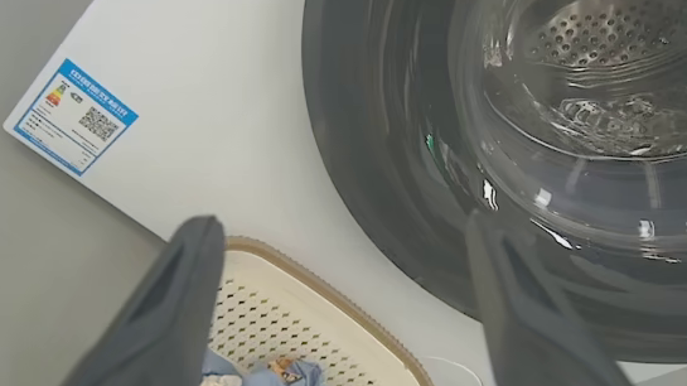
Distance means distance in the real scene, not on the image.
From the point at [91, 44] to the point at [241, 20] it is 121 mm.
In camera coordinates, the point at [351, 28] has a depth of 366 mm.
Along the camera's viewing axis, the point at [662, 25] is 407 mm out.
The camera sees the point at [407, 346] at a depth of 633 mm.
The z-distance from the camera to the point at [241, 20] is 409 mm.
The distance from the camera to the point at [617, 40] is 421 mm.
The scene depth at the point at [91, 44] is 449 mm.
